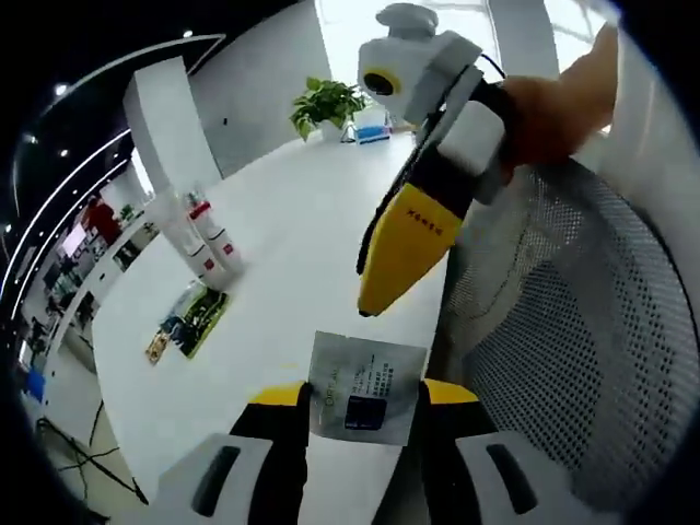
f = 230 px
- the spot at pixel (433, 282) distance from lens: 25 centimeters.
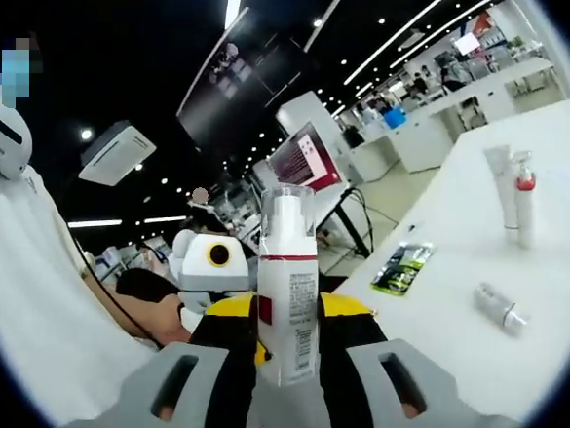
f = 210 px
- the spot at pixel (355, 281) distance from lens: 49 centimeters.
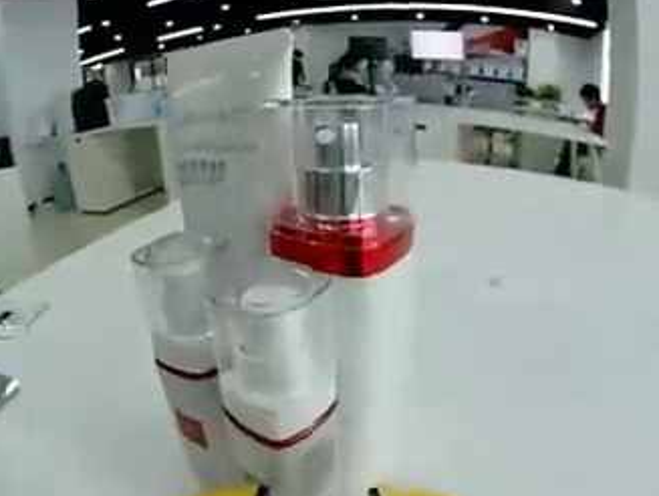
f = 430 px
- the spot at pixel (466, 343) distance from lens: 28 centimeters.
